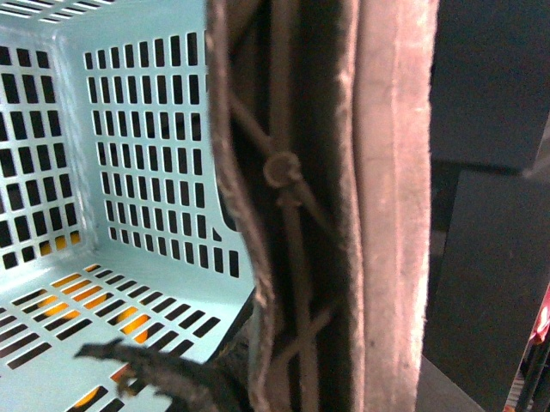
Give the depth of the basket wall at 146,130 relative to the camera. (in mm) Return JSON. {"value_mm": 296}
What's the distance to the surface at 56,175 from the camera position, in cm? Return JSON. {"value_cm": 30.7}
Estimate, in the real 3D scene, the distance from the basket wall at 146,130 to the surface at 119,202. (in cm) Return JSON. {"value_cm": 8.1}
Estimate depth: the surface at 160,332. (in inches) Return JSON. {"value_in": 10.0}
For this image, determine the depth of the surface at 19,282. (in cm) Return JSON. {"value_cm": 29.6}
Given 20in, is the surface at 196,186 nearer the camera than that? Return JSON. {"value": true}
